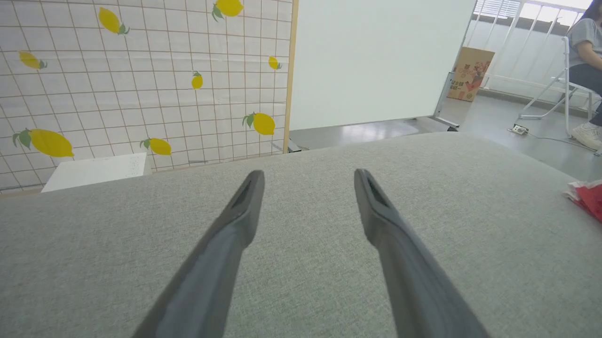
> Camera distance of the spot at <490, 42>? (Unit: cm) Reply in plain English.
From the lens, the spot at <490, 42> is about 292 cm away.
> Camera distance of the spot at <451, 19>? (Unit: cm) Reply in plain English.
From the lens, the spot at <451, 19> is about 120 cm away.
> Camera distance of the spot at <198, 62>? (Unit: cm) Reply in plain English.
From the lens, the spot at <198, 62> is about 64 cm away.
